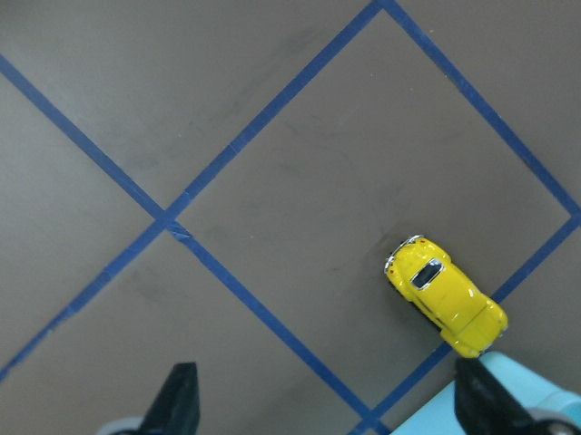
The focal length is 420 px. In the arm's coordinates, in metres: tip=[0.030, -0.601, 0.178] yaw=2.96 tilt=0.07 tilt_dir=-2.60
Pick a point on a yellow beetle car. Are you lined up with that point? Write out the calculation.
Yellow beetle car: at (470, 321)
Where the gripper would land: (296, 280)
Error right in the picture ≈ 0.128 m
Error up in the picture ≈ -0.027 m
Picture right, in the arm's axes = (cos(yaw), sin(yaw)) = (cos(2.96), sin(2.96)) = (-0.984, 0.181)
Picture up, in the arm's axes = (-sin(yaw), cos(yaw)) = (-0.181, -0.984)
Move = error right × picture right + error up × picture up = 0.128 × (-0.984, 0.181) + (-0.027) × (-0.181, -0.984) = (-0.121, 0.050) m
Target = tip + move = (0.030, -0.601) + (-0.121, 0.050) = (-0.091, -0.551) m
Length of the move = √((-0.121)² + 0.050²) = 0.131 m
Lined up (within 0.02 m)? 0.131 ≥ 0.02, so no
